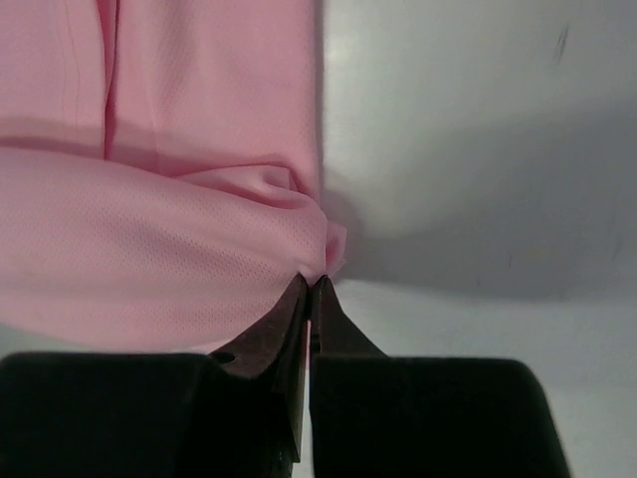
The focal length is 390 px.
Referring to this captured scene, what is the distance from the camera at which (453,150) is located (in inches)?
4.83

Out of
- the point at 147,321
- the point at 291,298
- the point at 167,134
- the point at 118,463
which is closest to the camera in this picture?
the point at 118,463

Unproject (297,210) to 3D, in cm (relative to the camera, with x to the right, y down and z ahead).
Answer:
(-1.0, -0.9, 13.4)

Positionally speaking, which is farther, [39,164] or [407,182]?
[39,164]

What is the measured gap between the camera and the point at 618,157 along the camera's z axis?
0.366 feet

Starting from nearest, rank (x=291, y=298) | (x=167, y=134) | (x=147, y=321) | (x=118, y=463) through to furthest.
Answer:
(x=118, y=463) < (x=291, y=298) < (x=167, y=134) < (x=147, y=321)

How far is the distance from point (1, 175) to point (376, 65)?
15.5 cm

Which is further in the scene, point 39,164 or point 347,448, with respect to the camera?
point 39,164

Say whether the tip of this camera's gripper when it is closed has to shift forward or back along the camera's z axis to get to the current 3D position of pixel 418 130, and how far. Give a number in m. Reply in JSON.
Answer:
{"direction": "back", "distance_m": 0.026}

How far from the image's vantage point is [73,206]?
0.15 meters

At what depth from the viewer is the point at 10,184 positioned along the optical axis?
0.16 meters

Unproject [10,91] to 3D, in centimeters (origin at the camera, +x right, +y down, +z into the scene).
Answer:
(-11.9, -5.5, 14.5)

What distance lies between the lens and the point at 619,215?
118 millimetres

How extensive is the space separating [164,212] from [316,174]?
5.7 centimetres

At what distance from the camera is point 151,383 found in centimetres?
3.2

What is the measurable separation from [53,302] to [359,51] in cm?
17.0

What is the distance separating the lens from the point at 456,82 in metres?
0.11

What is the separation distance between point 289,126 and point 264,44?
0.03 metres

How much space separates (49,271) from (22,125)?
6.0cm

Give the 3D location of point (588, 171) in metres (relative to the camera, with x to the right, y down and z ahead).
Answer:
(0.078, -0.019, 0.115)

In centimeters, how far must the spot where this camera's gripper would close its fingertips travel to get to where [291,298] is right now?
3.2

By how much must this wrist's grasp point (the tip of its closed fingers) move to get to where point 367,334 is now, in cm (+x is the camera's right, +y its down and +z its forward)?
(2.3, 2.2, 1.5)

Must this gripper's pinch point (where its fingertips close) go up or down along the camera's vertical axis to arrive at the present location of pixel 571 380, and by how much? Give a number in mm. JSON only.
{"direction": "down", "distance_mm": 37}

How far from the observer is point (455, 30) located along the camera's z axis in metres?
0.11

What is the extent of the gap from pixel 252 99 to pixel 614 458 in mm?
200

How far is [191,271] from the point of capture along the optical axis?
14.8 centimetres

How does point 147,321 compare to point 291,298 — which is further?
point 147,321
